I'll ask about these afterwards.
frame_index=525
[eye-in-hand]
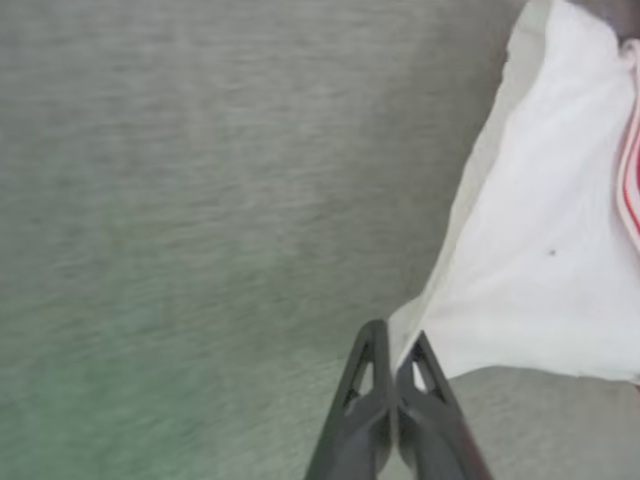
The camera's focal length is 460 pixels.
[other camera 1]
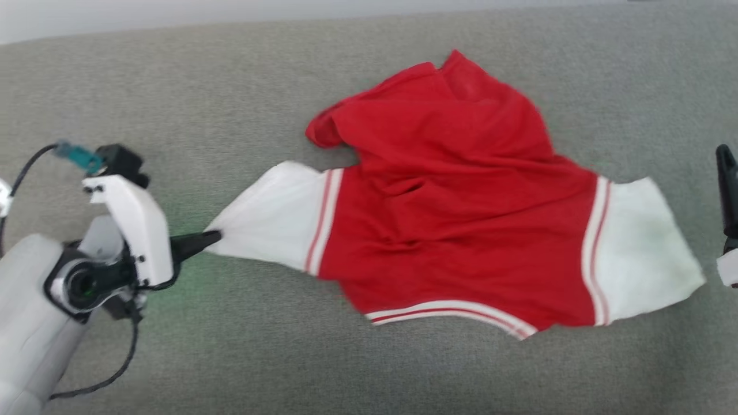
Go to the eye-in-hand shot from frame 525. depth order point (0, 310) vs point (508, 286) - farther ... point (508, 286)
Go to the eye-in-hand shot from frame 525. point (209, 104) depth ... 12.4 centimetres
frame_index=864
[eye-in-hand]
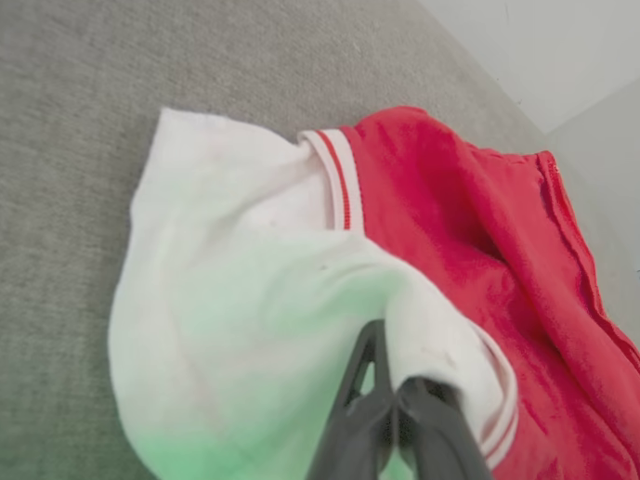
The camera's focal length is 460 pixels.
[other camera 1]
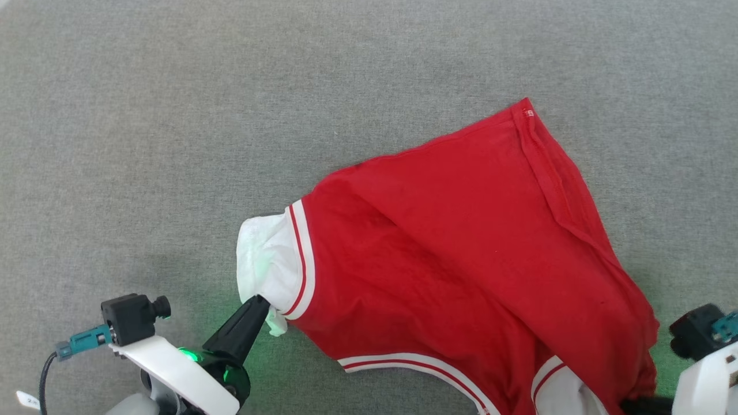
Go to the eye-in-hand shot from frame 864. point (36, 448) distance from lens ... 10.3 centimetres
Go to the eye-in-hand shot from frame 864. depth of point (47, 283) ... 11.4 centimetres
